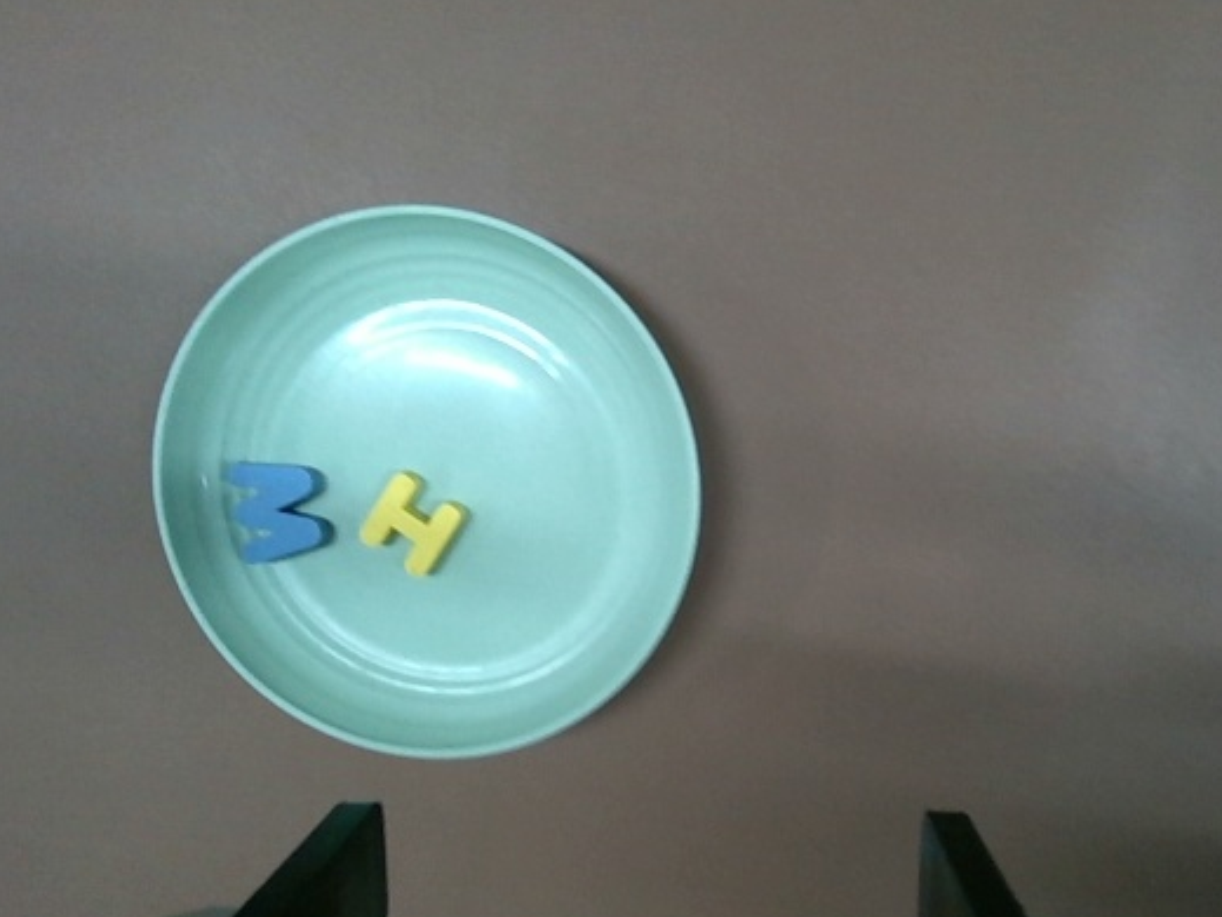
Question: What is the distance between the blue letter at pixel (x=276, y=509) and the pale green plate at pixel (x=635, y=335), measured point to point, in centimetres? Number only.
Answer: 15.4

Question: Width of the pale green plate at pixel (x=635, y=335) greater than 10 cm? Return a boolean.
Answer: true

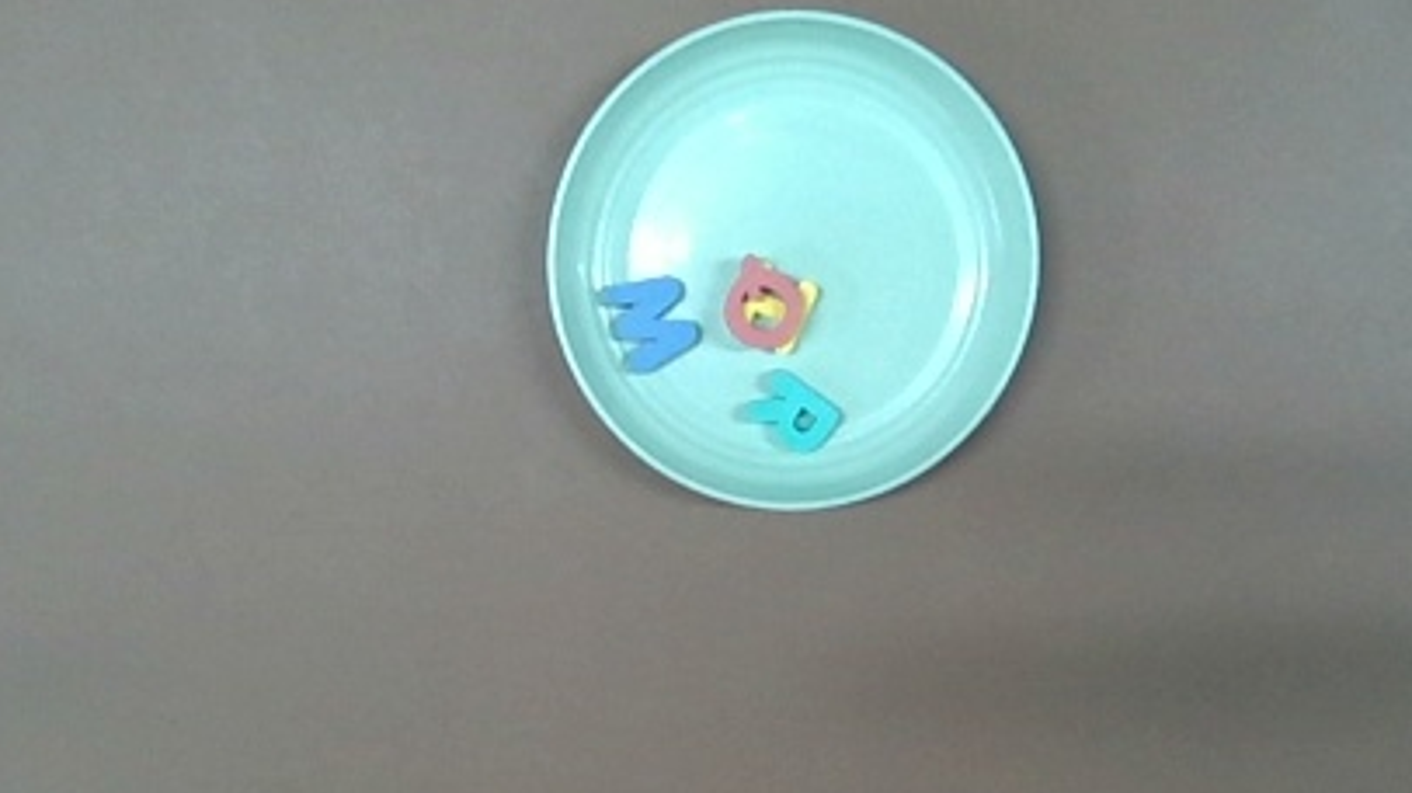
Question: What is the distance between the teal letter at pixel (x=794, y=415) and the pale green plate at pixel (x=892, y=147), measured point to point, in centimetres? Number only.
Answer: 11.8

